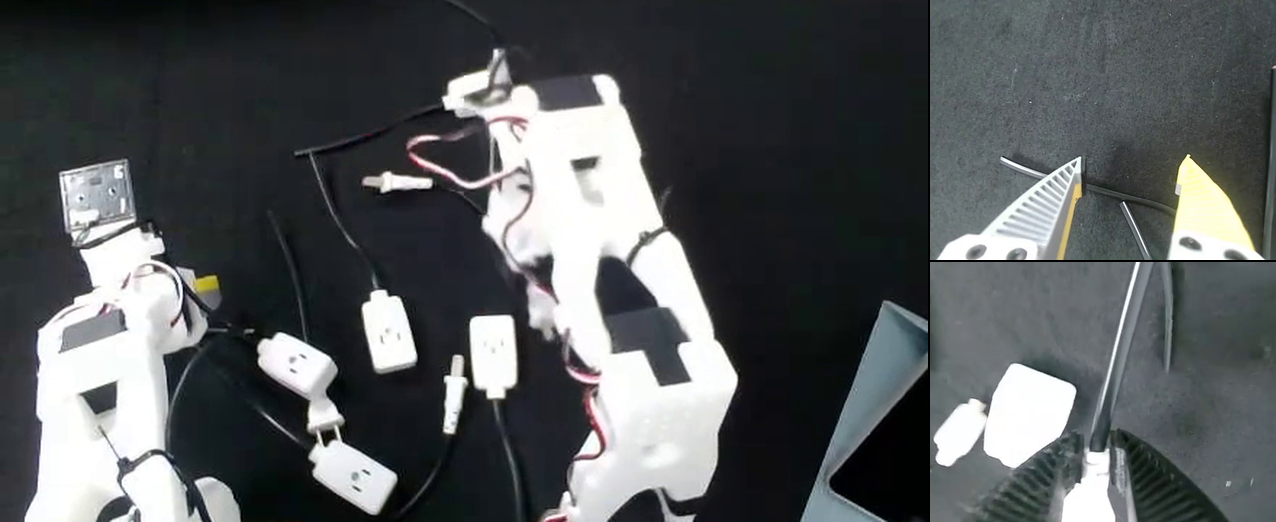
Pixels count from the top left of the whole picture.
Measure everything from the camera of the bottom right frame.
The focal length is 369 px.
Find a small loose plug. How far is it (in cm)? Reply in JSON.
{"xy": [958, 431], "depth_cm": 16.6}
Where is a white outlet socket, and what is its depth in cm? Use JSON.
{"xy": [1026, 413], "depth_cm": 15.7}
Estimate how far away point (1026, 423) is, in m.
0.160
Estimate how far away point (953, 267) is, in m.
0.132
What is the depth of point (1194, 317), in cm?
13.6
